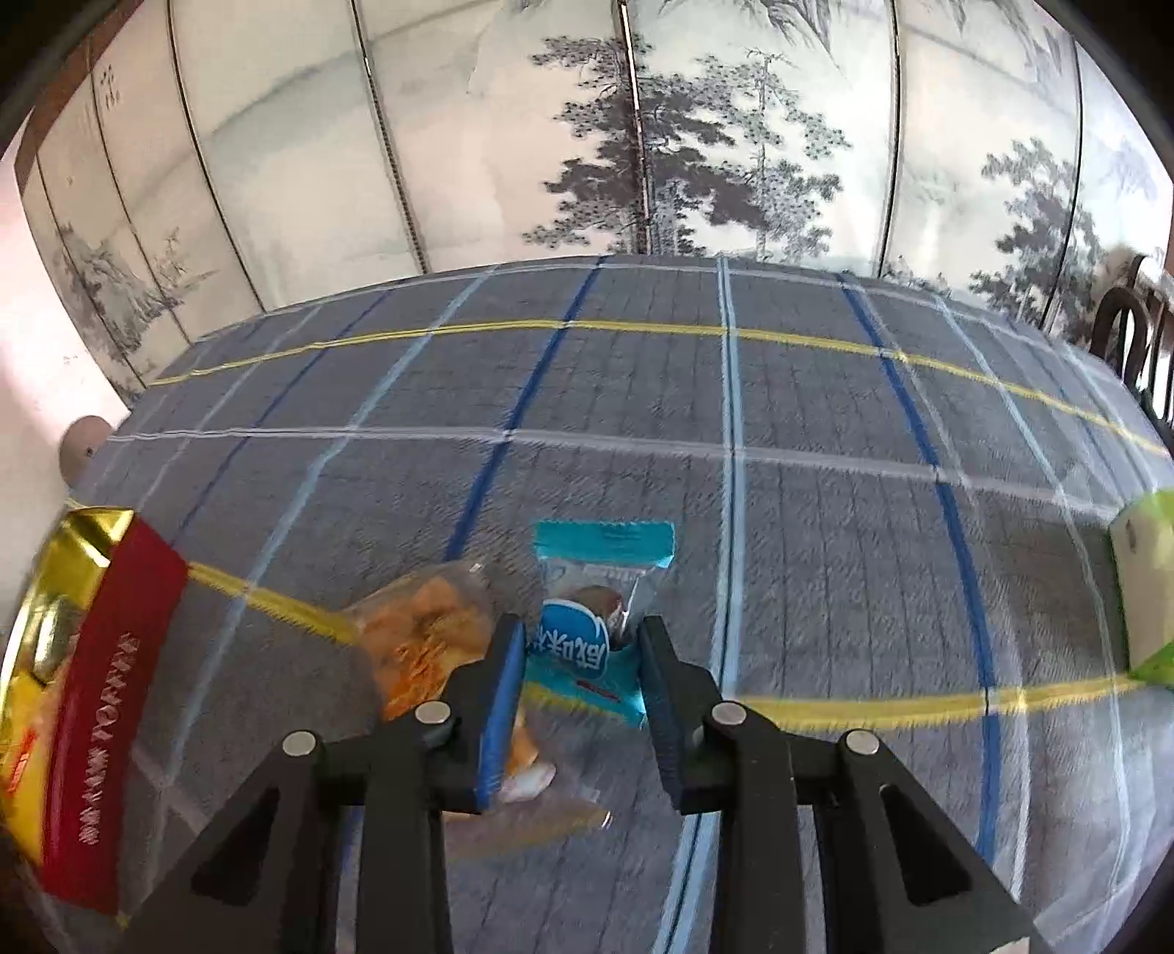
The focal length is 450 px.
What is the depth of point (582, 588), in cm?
10.9
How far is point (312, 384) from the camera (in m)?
0.278
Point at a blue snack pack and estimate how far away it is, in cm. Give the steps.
Pixel: (601, 571)
Edges: (594, 707), (605, 522)
Span in pixels = √((605 - 594)² + (707 - 522)²) = 185 px
Real span ≈ 4.7 cm
Depth = focal length × real span / span in pixels = 450 × 4.7 / 185 = 11.4 cm
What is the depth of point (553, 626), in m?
0.108
